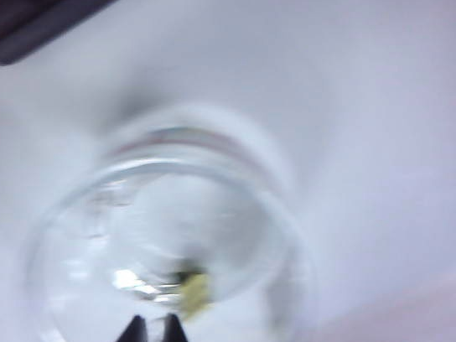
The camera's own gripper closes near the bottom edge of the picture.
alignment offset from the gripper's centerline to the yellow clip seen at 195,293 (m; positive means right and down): [0.009, 0.072]
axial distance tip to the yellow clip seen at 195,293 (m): 0.079
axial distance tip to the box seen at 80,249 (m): 0.087
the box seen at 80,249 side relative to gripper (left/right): left
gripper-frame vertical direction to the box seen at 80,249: down
